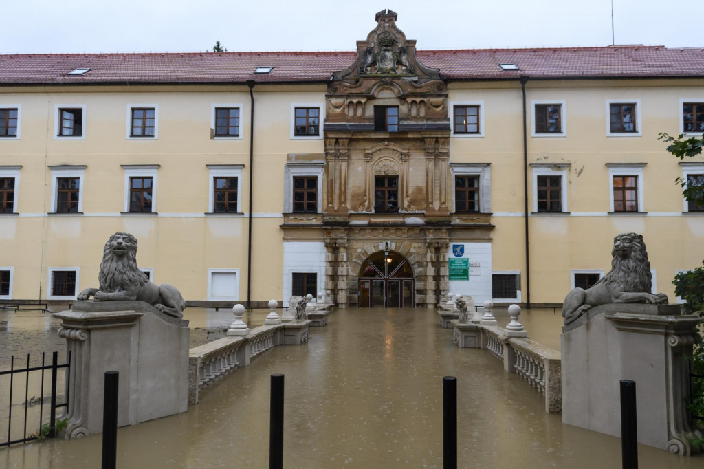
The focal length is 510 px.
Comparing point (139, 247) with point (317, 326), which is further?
point (139, 247)

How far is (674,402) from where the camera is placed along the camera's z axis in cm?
496

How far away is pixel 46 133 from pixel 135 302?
25884mm

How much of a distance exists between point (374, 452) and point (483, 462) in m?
1.05

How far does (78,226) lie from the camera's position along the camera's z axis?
2662 cm

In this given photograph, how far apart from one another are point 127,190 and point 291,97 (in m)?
9.80

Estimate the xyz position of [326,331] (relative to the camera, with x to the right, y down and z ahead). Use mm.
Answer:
(-760, 2868, 15180)

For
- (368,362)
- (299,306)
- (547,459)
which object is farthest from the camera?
(299,306)

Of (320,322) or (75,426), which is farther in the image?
(320,322)

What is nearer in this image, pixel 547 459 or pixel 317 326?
pixel 547 459

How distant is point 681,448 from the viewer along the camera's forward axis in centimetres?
490

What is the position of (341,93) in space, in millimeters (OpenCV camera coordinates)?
(-546, -7241, 26391)

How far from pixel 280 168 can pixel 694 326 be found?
22887 millimetres

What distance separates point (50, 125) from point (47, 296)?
898cm

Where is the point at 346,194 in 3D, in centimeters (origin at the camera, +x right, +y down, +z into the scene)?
(-30, -200, 2611)

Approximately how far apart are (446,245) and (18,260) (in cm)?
2191

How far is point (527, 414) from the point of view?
645cm

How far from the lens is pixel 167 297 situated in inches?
250

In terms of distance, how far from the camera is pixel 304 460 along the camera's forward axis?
484cm

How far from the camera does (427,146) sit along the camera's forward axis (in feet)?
85.0

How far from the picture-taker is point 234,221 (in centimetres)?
2628

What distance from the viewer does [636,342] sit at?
17.2ft

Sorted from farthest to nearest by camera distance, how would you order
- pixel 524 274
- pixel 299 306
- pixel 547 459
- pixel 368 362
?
pixel 524 274 > pixel 299 306 > pixel 368 362 > pixel 547 459
